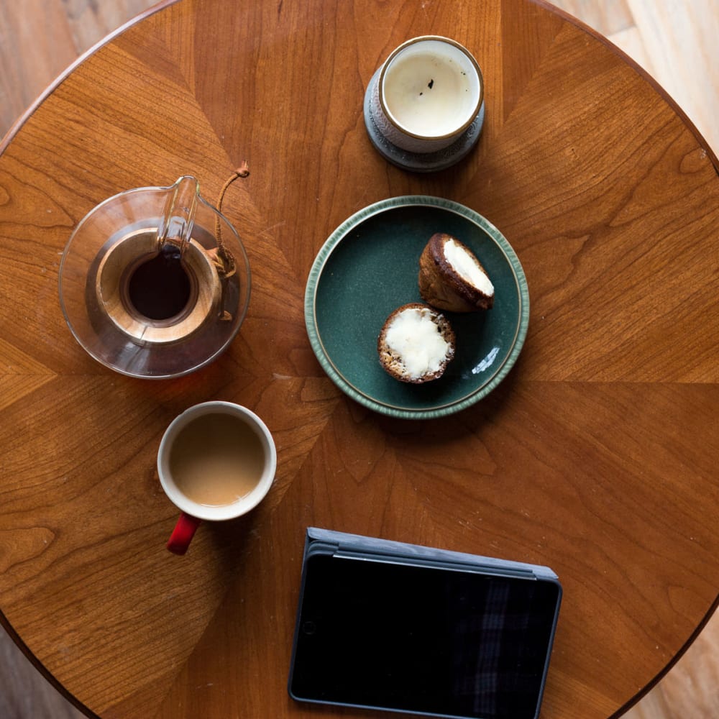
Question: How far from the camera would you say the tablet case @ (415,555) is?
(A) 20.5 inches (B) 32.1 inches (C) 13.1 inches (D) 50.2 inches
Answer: (B)

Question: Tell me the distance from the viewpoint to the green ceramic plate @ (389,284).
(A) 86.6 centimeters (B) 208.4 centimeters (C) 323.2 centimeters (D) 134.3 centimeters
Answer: (A)

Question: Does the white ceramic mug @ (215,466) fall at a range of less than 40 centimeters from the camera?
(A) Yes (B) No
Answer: (B)

